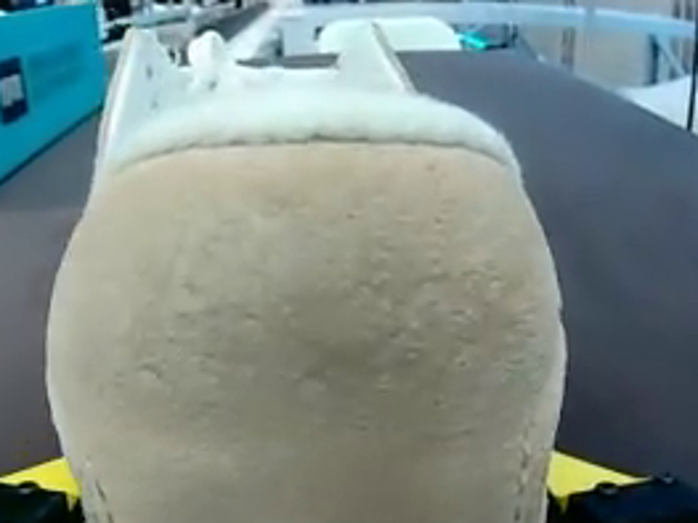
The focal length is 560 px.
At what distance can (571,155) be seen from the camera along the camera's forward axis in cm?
40.9

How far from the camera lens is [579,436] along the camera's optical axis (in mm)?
163

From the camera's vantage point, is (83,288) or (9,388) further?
(9,388)

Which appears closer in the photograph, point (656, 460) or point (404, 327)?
point (404, 327)

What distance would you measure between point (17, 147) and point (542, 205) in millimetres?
427

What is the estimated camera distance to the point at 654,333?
208 mm

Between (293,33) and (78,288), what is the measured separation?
1917 mm

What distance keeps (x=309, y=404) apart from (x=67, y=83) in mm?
597

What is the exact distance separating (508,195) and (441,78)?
0.68m

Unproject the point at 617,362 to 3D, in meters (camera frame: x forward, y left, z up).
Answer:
(0.194, -0.102, -0.039)

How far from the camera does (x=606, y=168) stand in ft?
1.26

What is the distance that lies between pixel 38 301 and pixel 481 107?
1.498 feet

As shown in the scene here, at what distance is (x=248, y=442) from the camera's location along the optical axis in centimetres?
5.6

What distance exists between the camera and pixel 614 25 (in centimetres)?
189.0

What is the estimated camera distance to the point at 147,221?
0.06 m

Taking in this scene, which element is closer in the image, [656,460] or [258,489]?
[258,489]

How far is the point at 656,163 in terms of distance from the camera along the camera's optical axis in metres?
0.40

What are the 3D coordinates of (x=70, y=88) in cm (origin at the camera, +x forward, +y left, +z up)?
(53.9, 30.4, 18.7)

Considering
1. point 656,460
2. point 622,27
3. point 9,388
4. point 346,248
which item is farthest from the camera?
point 622,27

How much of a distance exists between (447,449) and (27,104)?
0.52 metres

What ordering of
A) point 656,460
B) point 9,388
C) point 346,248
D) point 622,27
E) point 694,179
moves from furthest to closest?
point 622,27
point 694,179
point 9,388
point 656,460
point 346,248

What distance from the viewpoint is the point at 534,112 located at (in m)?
0.53

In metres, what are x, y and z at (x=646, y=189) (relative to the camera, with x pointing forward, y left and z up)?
(0.347, -0.205, 0.047)
